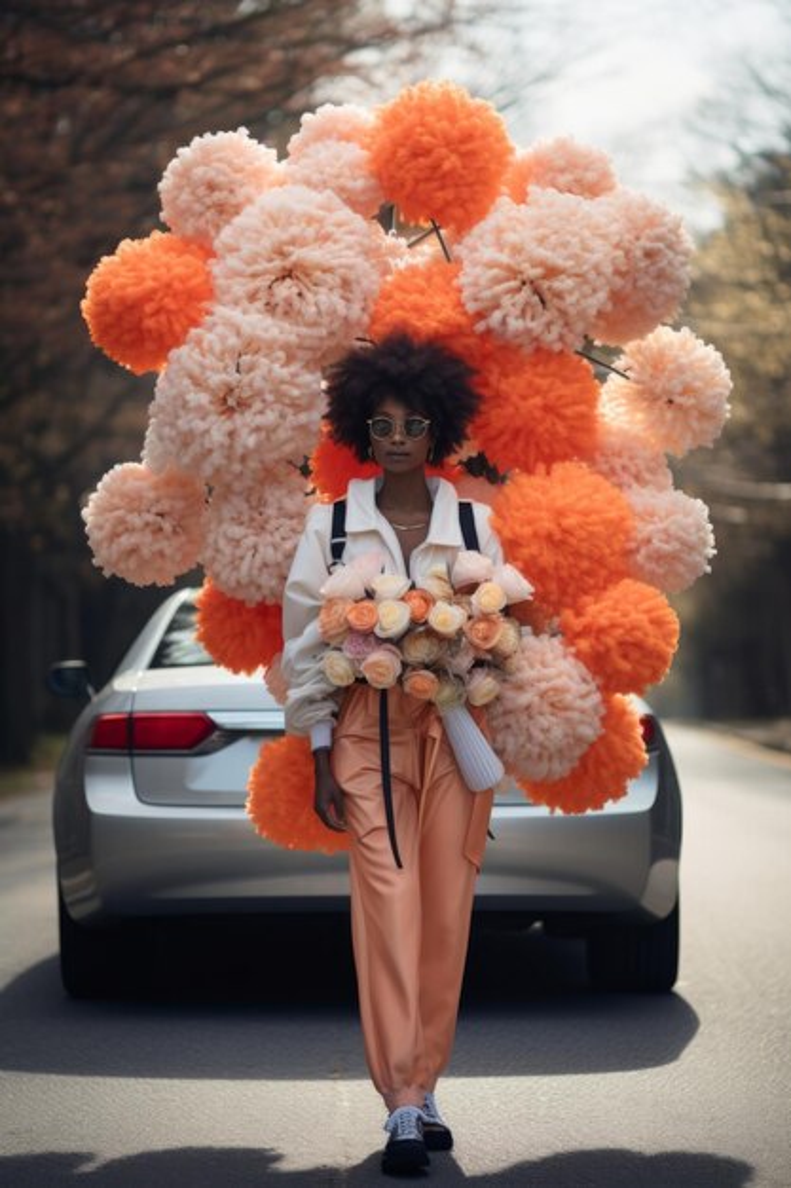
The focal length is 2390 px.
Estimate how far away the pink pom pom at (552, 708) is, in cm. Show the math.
Edge pixels: (541, 634), (541, 782)
Real span ~ 36.8 cm
Span in the image = 782 - 634 = 148 px
Depth = focal length * real span / span in the image = 2390 * 36.8 / 148 = 594.3 cm
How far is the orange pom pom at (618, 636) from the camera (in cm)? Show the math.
Edge pixels: (576, 657), (673, 609)
Real span ~ 27.0 cm
Span in the image = sqrt((673 - 576)**2 + (657 - 609)**2) = 108 px
Depth = focal length * real span / span in the image = 2390 * 27.0 / 108 = 597.5 cm
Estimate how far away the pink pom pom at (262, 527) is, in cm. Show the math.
Edge pixels: (255, 482), (255, 603)
Real span ~ 31.2 cm
Span in the image = 603 - 482 = 121 px
Depth = focal length * real span / span in the image = 2390 * 31.2 / 121 = 616.3 cm
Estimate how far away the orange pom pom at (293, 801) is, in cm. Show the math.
Edge pixels: (279, 737), (327, 853)
Real span ~ 33.1 cm
Span in the image = sqrt((327 - 279)**2 + (853 - 737)**2) = 126 px
Depth = focal length * real span / span in the image = 2390 * 33.1 / 126 = 627.8 cm
